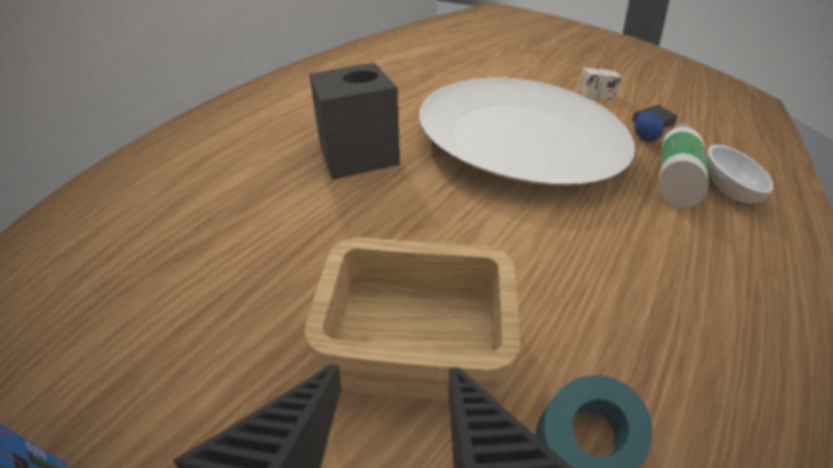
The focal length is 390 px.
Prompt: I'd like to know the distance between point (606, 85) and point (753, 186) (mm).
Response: 242 mm

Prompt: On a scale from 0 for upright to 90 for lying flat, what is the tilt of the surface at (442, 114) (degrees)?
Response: 61 degrees

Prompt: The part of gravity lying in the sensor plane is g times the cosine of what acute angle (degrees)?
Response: 44 degrees

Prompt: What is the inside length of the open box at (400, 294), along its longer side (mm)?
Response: 87 mm

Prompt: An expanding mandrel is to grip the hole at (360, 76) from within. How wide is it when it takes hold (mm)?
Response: 32 mm

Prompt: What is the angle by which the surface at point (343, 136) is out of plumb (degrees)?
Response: 0 degrees

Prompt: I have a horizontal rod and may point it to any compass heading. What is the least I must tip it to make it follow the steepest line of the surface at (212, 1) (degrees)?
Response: 90 degrees

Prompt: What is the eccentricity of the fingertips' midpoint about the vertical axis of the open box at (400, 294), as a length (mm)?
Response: 67 mm

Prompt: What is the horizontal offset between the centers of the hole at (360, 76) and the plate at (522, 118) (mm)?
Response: 167 mm

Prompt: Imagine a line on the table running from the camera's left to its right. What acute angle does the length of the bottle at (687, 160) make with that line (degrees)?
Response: 57 degrees

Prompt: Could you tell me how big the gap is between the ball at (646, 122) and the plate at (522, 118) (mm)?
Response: 29 mm

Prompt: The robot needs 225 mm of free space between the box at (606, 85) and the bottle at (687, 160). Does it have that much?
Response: no

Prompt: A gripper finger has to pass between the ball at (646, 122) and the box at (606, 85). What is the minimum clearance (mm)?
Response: 95 mm

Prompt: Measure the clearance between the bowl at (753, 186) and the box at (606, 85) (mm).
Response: 172 mm

